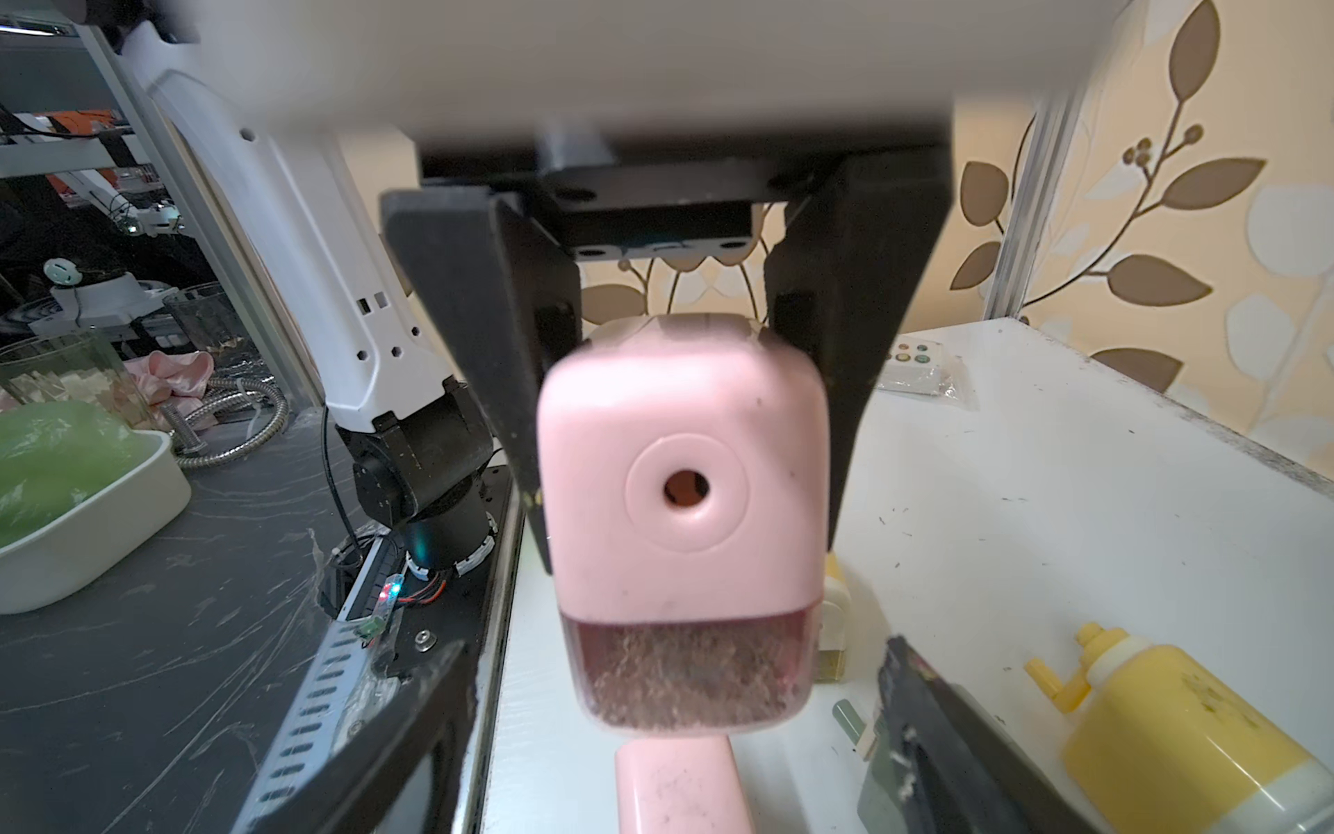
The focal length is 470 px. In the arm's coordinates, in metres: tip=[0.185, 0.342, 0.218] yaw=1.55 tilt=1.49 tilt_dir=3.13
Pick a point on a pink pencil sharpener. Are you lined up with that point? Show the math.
Pink pencil sharpener: pixel (683, 418)
Going straight down, the gripper lands at: (681, 676)
Offset right in the image ≈ 0.004 m
Offset up in the image ≈ 0.011 m
Image right, in the arm's axes = (cos(yaw), sin(yaw)) = (cos(1.55), sin(1.55)) = (0.021, 1.000)
Image up, in the arm's axes = (-sin(yaw), cos(yaw)) = (-1.000, 0.021)
Move = offset right × image right + offset up × image up = 0.004 × (0.021, 1.000) + 0.011 × (-1.000, 0.021) = (-0.011, 0.004) m
Target = tip + move = (0.185, 0.342) + (-0.011, 0.004) = (0.174, 0.346) m
Distance to move = √((-0.011)² + 0.004²) = 0.012 m
Lined up (within 0.02 m)? 0.012 < 0.02, so yes
